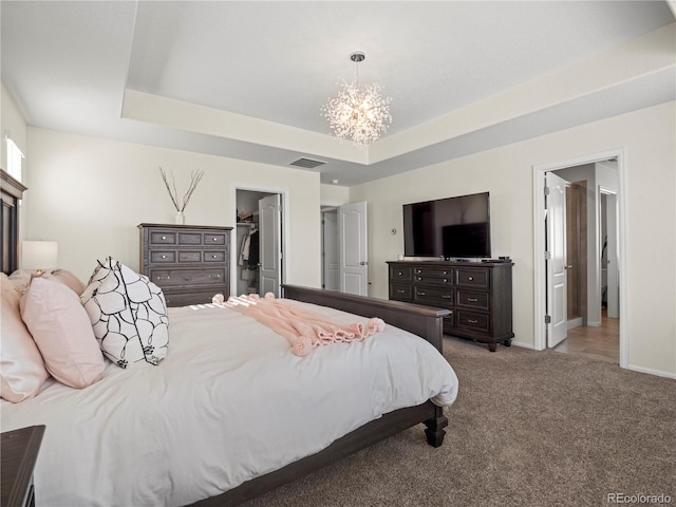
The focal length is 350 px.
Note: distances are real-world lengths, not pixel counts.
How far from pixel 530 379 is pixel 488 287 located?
3.80 feet

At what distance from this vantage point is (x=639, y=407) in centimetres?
252

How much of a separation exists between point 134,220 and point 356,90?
2.89 meters

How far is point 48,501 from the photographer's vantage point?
1039mm

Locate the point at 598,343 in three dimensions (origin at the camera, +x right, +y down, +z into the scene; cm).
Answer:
(313, 109, 425)

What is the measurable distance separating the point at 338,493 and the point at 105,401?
110cm

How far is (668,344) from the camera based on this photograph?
312 centimetres

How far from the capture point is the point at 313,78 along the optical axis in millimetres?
3188

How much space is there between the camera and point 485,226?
429 cm

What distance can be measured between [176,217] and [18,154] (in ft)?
4.74

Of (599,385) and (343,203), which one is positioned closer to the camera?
(599,385)

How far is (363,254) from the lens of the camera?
602 centimetres

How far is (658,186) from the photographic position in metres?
3.15

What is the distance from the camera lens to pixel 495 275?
3990 mm

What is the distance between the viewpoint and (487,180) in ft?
14.7

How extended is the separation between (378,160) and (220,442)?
13.8ft

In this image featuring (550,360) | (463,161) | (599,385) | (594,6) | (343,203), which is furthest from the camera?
(343,203)

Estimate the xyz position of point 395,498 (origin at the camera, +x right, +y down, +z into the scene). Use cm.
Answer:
(26, 112, 162)

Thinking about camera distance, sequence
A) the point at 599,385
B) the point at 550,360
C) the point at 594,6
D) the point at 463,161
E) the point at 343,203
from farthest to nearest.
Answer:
the point at 343,203, the point at 463,161, the point at 550,360, the point at 599,385, the point at 594,6

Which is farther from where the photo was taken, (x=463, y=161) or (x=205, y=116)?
(x=463, y=161)

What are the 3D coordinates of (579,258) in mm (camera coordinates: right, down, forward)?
(3634, 72, 5320)

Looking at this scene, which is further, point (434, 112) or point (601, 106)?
point (434, 112)

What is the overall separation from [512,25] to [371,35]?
992 millimetres
